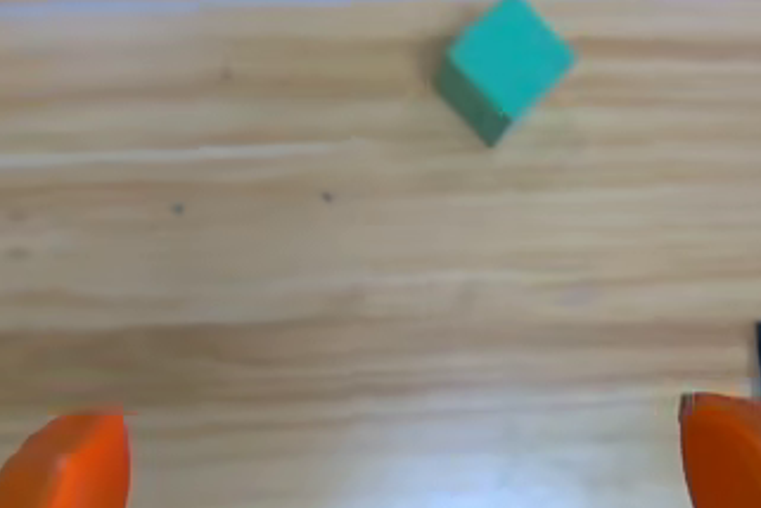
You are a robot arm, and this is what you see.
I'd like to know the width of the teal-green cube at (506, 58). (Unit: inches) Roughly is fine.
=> about 2 inches
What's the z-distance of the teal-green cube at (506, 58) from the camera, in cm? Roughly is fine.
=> about 38 centimeters
